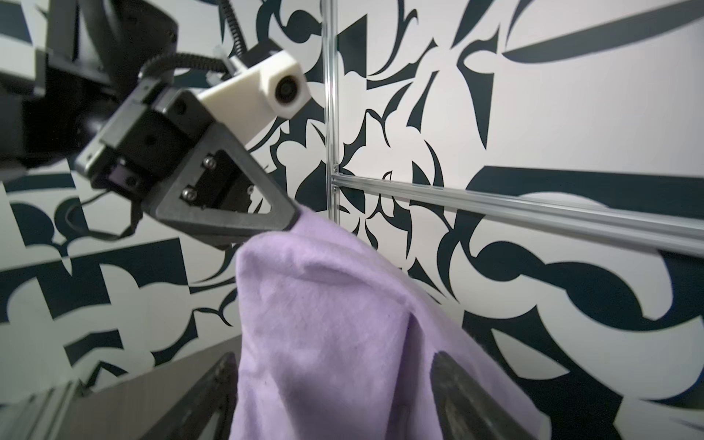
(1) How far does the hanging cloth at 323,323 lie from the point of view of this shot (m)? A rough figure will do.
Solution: 0.12
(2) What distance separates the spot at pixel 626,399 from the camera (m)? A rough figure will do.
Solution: 0.34
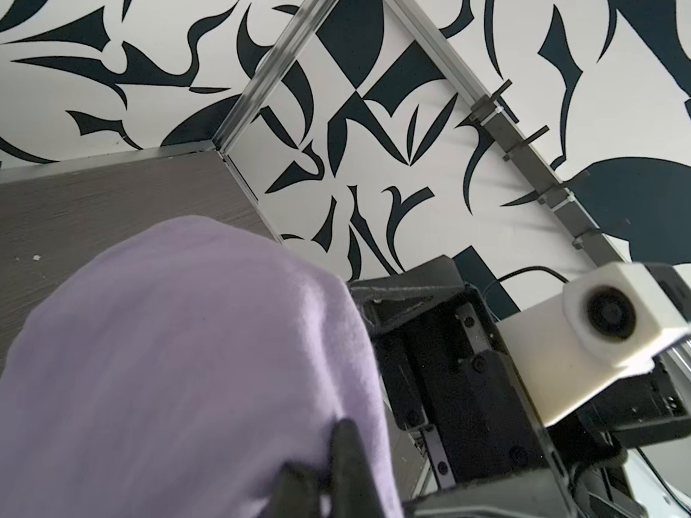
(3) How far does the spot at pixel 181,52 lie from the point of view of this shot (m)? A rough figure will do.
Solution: 0.58
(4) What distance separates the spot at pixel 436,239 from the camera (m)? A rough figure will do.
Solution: 0.73
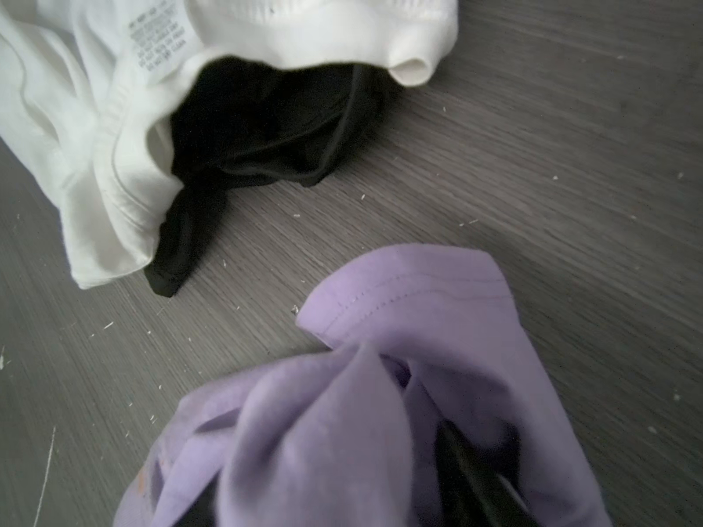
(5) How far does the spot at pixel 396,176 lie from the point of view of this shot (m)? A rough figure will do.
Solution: 0.16
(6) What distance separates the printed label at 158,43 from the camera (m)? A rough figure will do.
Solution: 0.11
